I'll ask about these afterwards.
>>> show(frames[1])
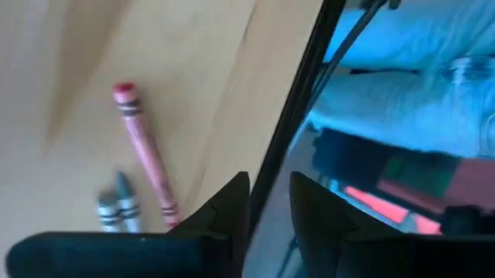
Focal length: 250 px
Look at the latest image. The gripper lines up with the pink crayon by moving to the left.
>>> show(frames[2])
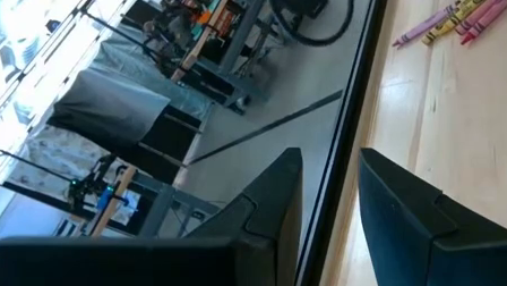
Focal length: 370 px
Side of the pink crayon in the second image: right.
